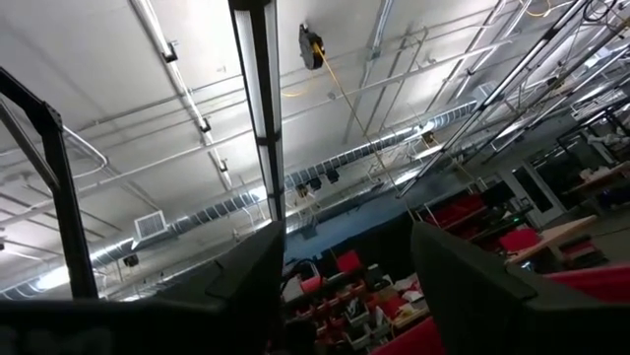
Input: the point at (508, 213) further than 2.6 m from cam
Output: yes
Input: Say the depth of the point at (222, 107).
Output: Depth: 2.98 m.
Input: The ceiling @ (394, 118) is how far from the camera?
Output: Estimated at 4.54 m.
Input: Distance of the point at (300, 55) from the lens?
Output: Around 2.80 m.
